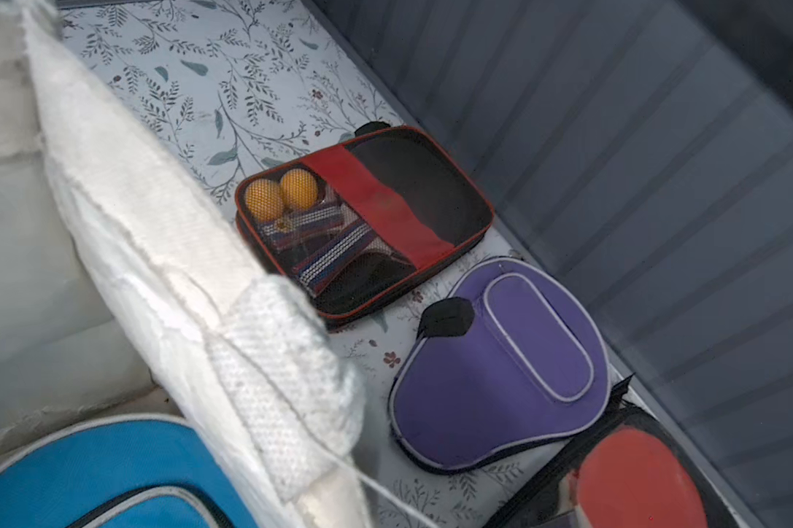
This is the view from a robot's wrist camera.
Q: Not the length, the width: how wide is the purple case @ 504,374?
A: The span of the purple case @ 504,374 from edge to edge is 7.1in.
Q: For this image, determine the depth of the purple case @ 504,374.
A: In this image, the depth of the purple case @ 504,374 is roughly 19.5in.
